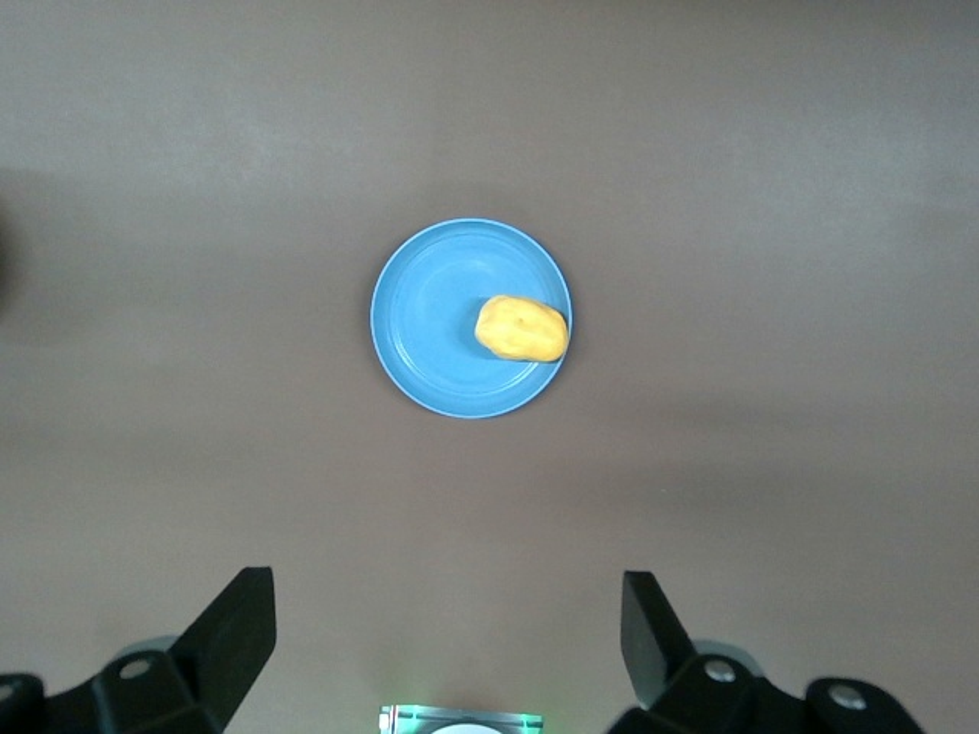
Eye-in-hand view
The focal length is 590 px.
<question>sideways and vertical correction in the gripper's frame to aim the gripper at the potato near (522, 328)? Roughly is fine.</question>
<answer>Right by 2 inches / up by 2 inches.</answer>
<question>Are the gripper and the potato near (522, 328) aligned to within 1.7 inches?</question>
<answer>No.</answer>
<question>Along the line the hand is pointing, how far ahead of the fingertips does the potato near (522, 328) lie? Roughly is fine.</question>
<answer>Roughly 16 inches.</answer>
